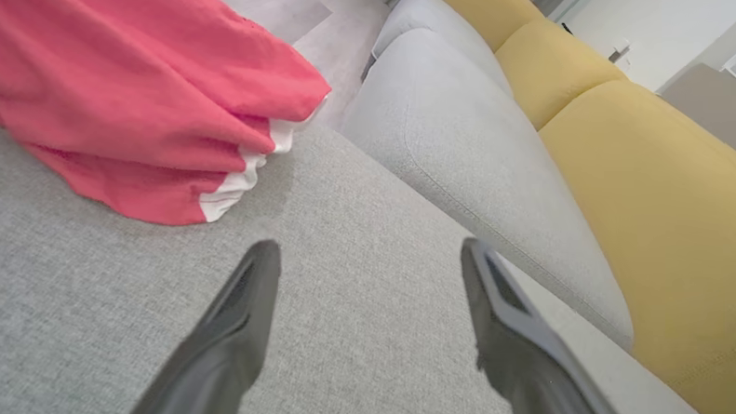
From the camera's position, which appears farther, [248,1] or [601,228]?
[248,1]

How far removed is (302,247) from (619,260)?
91.0cm

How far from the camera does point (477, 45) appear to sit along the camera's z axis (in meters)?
2.046

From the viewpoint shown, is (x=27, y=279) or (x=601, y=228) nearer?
(x=27, y=279)

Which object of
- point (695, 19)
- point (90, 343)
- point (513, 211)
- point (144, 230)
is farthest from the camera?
point (695, 19)

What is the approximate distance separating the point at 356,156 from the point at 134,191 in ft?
0.768

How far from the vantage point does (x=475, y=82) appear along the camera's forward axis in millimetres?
1177

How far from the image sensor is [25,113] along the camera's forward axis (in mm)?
180

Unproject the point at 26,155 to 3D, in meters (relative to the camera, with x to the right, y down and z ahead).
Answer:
(-0.146, -0.022, 0.192)

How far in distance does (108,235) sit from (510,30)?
2.779 meters

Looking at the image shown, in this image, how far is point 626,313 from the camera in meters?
0.784

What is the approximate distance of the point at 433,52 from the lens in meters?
1.213

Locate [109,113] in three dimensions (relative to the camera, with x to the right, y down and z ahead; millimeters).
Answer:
(-104, -37, 182)

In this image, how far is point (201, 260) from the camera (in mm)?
212

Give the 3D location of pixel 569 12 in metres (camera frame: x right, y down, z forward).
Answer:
(1.343, -1.295, 3.031)

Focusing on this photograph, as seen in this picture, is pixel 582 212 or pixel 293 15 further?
pixel 293 15

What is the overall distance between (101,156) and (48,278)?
6.0 cm

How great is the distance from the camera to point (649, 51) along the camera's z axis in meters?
1.961

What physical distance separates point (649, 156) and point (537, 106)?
27.42 inches

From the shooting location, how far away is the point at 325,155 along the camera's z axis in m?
0.366

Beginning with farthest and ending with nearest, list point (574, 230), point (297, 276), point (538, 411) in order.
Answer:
point (574, 230)
point (297, 276)
point (538, 411)

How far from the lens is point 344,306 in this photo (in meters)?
0.251

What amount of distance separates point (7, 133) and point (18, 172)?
23 millimetres
